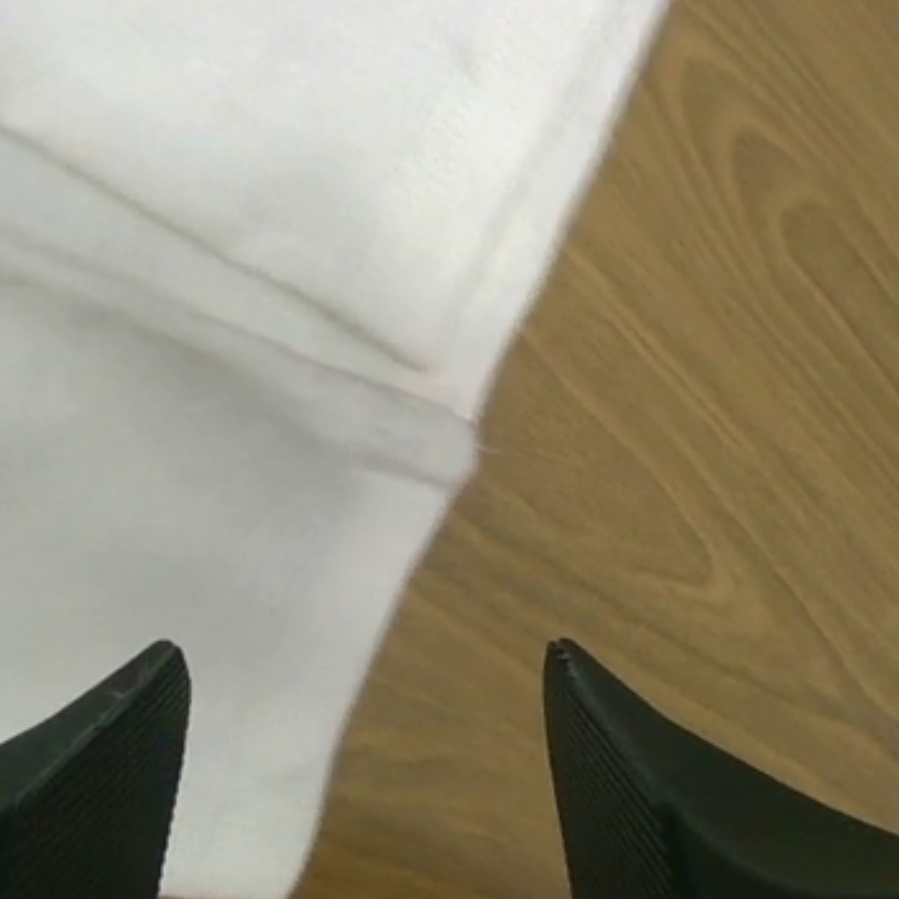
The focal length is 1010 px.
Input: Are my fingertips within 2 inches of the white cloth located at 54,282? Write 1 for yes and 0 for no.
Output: 0
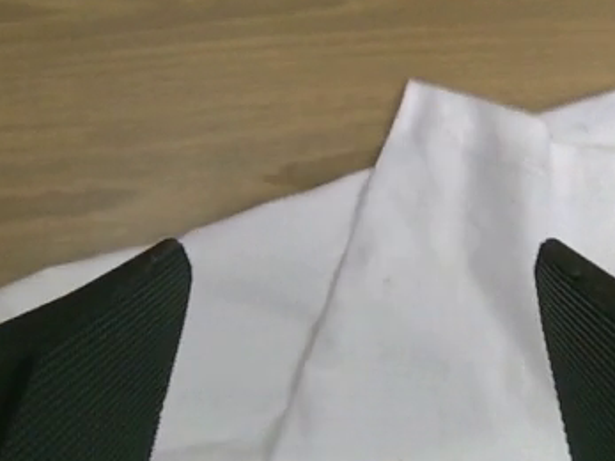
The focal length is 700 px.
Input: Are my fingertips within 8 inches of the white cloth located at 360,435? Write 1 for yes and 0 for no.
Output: 1
